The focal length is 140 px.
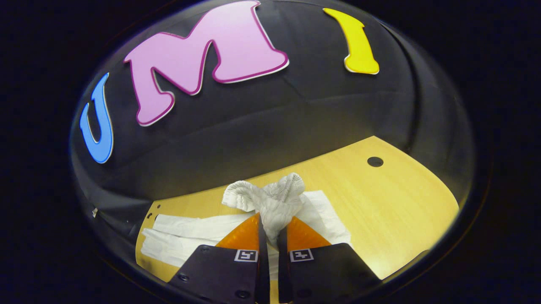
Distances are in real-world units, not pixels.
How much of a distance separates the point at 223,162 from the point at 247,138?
143 mm

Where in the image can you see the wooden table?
(393, 199)

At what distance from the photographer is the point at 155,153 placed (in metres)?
0.385

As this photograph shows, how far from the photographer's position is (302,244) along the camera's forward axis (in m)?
0.072

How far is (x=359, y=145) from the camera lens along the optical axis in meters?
0.584

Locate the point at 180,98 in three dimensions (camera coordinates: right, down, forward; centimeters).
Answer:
(-25.9, -18.6, 28.9)

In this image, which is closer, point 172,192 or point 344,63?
point 344,63

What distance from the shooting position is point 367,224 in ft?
0.819

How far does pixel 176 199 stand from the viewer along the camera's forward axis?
543 millimetres

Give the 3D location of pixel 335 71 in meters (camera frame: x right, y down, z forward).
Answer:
(0.209, -0.307, 0.320)

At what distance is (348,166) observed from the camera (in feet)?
1.599

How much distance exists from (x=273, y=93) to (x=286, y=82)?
5.2cm

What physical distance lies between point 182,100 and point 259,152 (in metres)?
0.329

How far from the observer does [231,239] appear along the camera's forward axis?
7.9 centimetres

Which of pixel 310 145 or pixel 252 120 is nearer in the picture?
pixel 252 120

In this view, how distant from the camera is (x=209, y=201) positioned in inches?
19.87

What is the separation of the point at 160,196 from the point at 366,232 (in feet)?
2.905

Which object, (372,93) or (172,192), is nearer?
(372,93)
